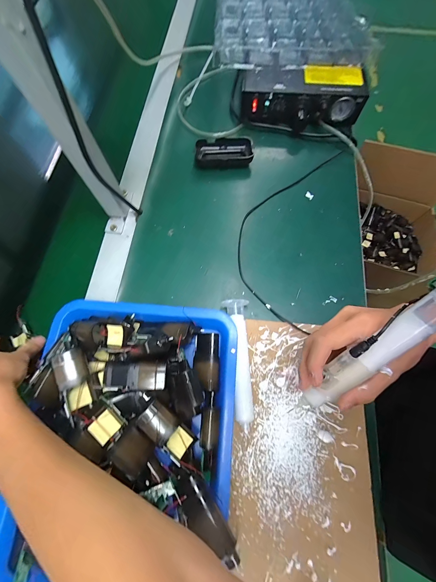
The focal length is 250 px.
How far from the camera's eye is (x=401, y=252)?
1.003m

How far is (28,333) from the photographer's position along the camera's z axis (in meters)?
0.373

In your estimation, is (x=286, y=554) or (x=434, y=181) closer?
(x=286, y=554)

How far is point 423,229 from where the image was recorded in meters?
1.033

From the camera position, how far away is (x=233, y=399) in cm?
31.9

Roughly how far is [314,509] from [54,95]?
0.547 m

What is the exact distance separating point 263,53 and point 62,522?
714 mm

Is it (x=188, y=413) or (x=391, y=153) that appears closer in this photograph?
(x=188, y=413)

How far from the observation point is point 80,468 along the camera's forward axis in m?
0.208

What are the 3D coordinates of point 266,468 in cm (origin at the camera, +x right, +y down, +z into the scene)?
(6.2, 22.9, 31.6)

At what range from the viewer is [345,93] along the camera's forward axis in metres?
0.466

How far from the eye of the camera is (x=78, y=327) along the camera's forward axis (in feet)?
1.069

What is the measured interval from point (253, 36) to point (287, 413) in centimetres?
73.1

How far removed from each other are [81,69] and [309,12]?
590 millimetres

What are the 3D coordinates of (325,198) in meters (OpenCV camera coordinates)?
(0.200, -0.172, 0.457)

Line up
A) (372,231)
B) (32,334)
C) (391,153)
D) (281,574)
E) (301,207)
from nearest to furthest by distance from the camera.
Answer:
(281,574) → (32,334) → (301,207) → (391,153) → (372,231)

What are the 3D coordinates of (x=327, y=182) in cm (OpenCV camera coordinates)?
(20.5, -20.2, 46.0)

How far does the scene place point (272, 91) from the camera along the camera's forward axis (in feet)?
1.553

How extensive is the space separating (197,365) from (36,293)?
317 mm

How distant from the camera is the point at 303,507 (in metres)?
0.302

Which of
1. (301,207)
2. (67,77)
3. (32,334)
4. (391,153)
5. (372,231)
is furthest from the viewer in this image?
(372,231)

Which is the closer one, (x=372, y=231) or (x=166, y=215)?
(x=166, y=215)

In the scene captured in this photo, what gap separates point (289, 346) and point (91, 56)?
783 mm
